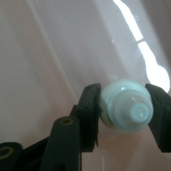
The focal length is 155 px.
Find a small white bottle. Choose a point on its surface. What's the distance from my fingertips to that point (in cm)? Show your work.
Where the fingertips would meet: at (119, 97), depth ≈ 11.2 cm
Small white bottle: at (127, 110), depth ≈ 7.3 cm
Forward = object depth - fingertip depth = 7.3 - 11.2 = -3.9 cm
Right of the fingertips ≈ 0.0 cm
Down from the fingertips ≈ 0.3 cm
Distance = √(forward² + right² + down²) = √((-3.9)² + 0.0² + 0.3²) = 3.9 cm
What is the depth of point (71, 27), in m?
0.17
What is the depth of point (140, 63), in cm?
18.1
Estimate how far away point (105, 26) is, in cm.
17.6
